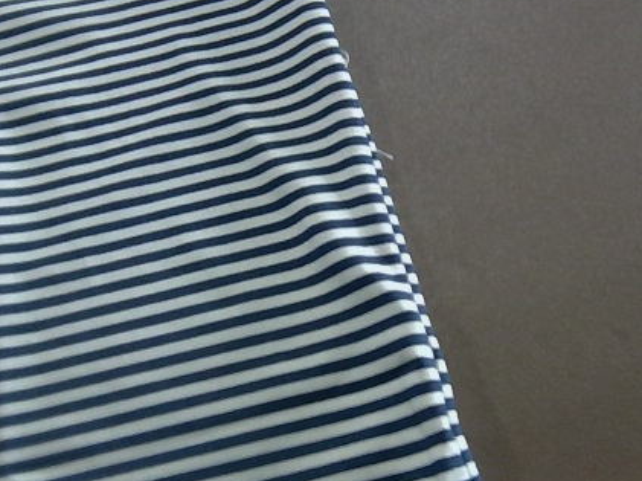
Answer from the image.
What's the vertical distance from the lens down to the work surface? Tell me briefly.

It's 18.4 centimeters up.

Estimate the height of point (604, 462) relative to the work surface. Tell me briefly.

It's 0.0 centimeters up.

